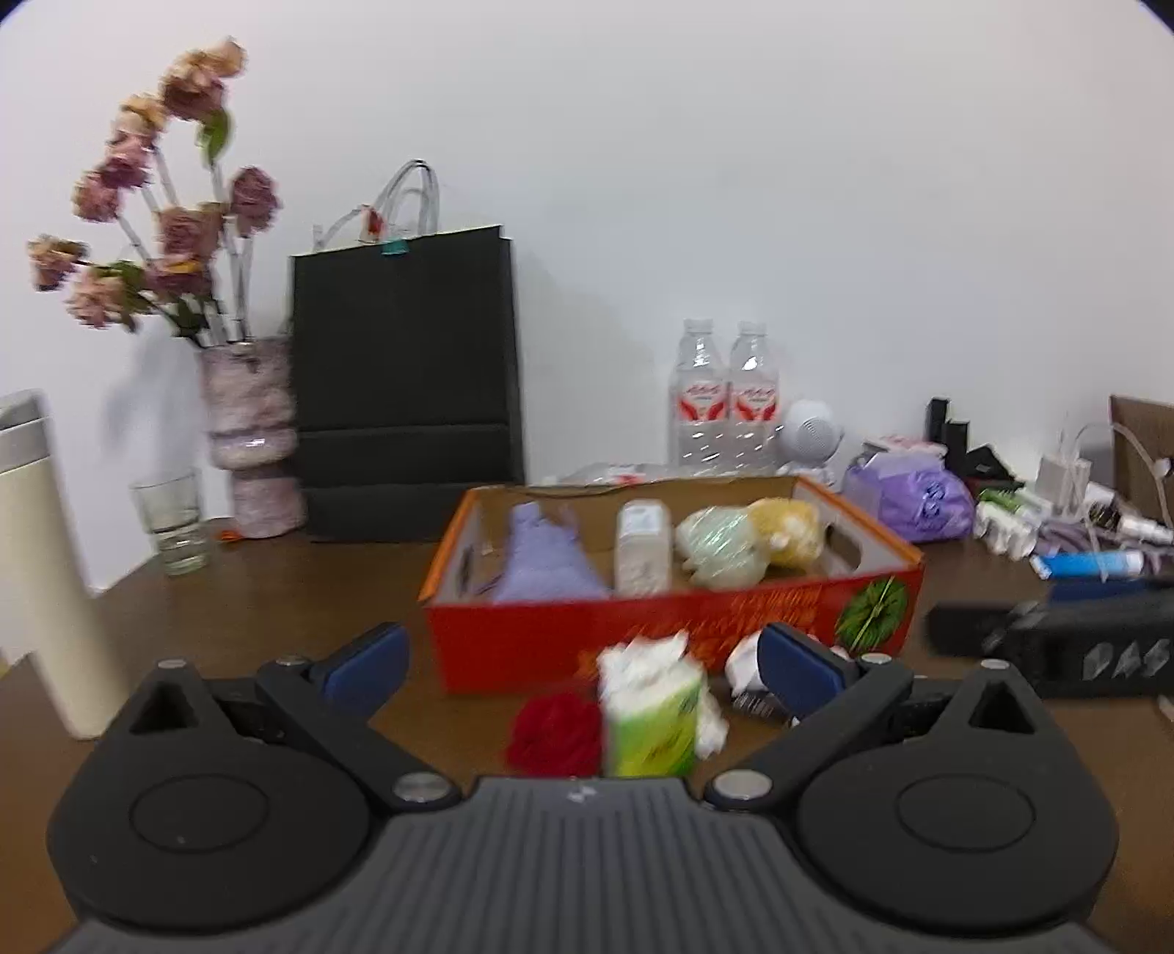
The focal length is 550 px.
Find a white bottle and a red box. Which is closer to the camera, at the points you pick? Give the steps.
White bottle: at (698, 376), depth ≈ 59.6 cm
Red box: at (862, 588), depth ≈ 30.5 cm
Comparison: 30.5 < 59.6
Answer: red box
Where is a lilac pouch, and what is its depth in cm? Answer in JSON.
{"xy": [548, 568], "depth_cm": 40.9}
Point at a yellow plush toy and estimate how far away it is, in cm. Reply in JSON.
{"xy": [789, 528], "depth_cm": 40.9}
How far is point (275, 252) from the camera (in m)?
0.583
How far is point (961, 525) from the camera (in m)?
0.490
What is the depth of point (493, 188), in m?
0.573
